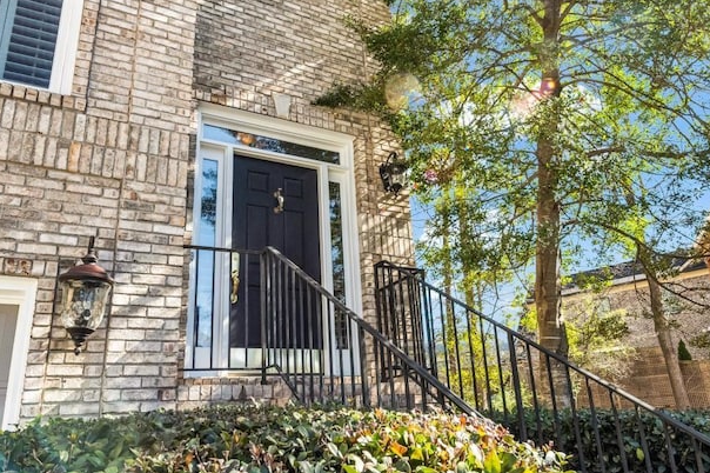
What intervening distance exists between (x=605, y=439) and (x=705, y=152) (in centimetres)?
229

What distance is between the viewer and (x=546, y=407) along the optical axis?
4.34 meters

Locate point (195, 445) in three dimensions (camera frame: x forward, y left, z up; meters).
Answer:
(1.44, 0.44, -0.57)

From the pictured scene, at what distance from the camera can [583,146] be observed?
14.3 ft

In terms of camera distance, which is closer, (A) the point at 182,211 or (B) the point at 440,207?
(A) the point at 182,211

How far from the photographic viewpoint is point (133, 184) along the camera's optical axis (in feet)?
10.3

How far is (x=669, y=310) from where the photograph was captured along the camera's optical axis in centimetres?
629

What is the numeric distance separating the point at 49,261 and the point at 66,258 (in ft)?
0.27

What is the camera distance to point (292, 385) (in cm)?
319

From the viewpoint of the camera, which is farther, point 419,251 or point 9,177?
point 419,251

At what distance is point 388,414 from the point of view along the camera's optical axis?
1.91 meters

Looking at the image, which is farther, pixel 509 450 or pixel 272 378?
pixel 272 378

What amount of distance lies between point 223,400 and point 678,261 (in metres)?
4.79

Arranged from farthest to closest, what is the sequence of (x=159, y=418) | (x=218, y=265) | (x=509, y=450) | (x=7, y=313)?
1. (x=218, y=265)
2. (x=7, y=313)
3. (x=159, y=418)
4. (x=509, y=450)

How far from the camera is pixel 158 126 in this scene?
3.33 m

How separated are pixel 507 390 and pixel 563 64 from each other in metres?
6.91

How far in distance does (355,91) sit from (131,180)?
7.44 feet

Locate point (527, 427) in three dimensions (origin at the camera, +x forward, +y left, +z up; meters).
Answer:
(3.68, -1.21, -1.34)

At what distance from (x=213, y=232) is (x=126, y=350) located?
1256 mm

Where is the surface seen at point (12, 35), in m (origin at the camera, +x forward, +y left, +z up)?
(3.25, 2.15, 1.26)

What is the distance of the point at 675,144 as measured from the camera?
15.0 feet

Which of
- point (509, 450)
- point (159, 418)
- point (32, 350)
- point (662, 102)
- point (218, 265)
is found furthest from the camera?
point (662, 102)

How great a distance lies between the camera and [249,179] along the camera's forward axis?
4215 mm
